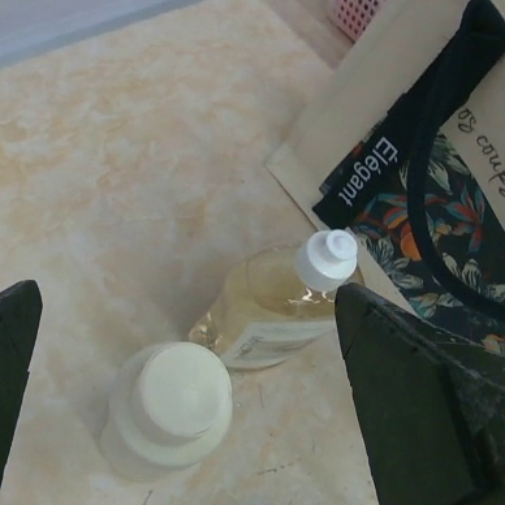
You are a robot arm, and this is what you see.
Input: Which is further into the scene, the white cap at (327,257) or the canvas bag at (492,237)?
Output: canvas bag
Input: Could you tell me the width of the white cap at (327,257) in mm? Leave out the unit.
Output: 32
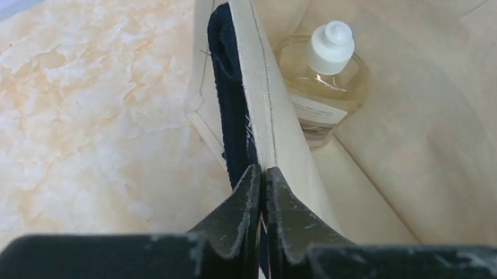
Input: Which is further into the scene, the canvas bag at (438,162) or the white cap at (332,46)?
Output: canvas bag
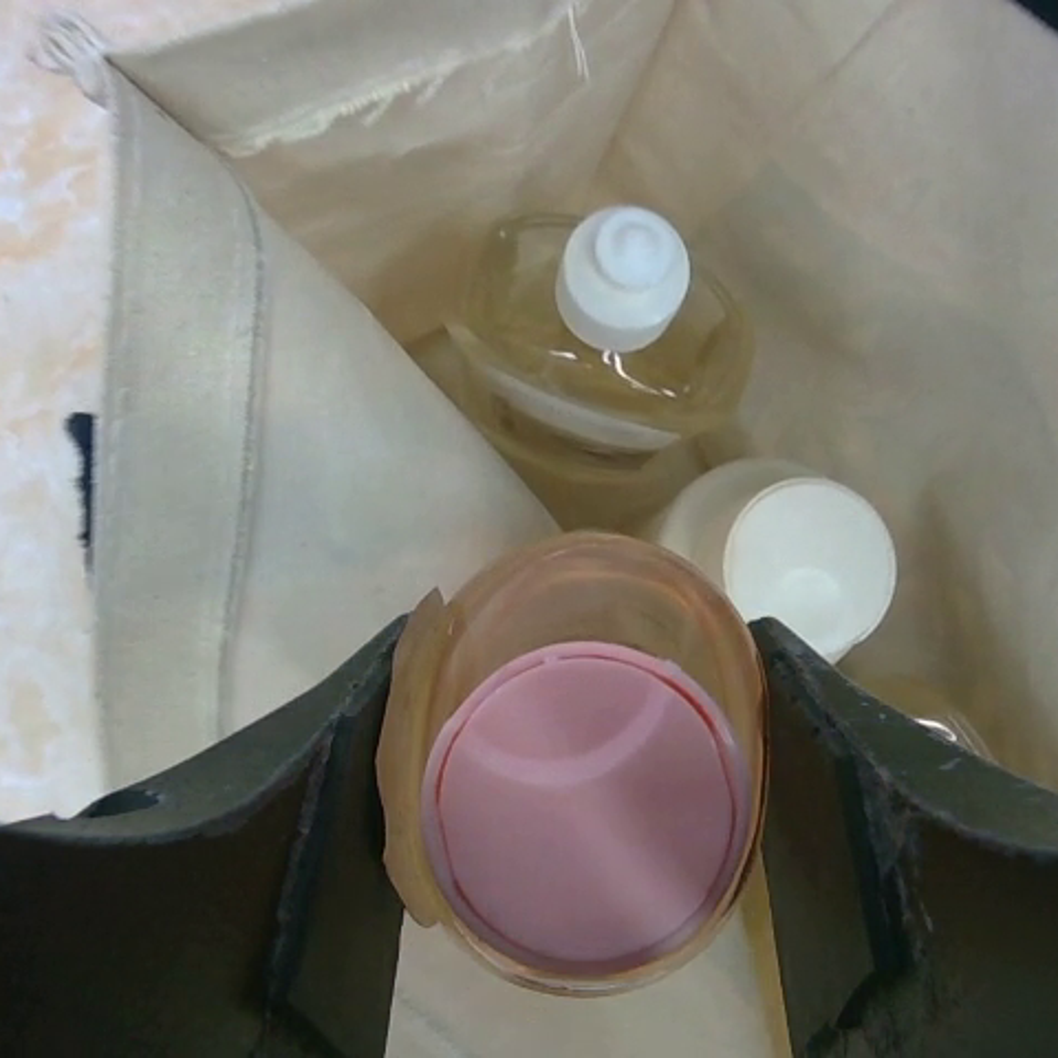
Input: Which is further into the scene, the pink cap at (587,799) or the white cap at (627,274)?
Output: white cap
